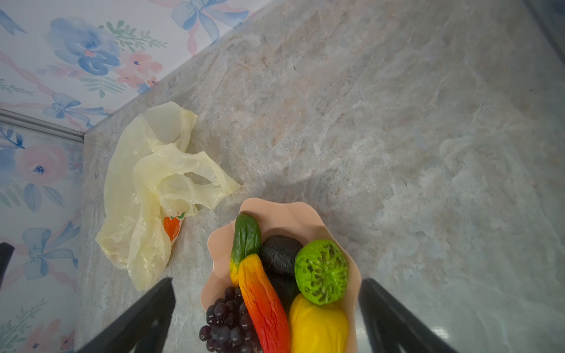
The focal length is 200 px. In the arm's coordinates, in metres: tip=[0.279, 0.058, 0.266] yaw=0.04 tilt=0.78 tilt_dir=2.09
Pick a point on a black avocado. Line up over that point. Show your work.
Black avocado: at (279, 252)
Going straight down, the gripper lands at: (330, 248)
Error right in the image ≈ -0.081 m
Error up in the image ≈ -0.012 m
Image right, in the arm's axes = (cos(yaw), sin(yaw)) = (cos(0.04), sin(0.04)) = (0.999, 0.040)
Image up, in the arm's axes = (-sin(yaw), cos(yaw)) = (-0.040, 0.999)
Move = error right × image right + error up × image up = -0.081 × (0.999, 0.040) + (-0.012) × (-0.040, 0.999) = (-0.080, -0.015) m
Goal = tip + move = (0.279, 0.058) + (-0.080, -0.015) = (0.199, 0.043) m
Length of the move = √((-0.080)² + (-0.015)²) = 0.081 m
Lined up before moving (within 0.02 m)? 0.081 ≥ 0.02, so no
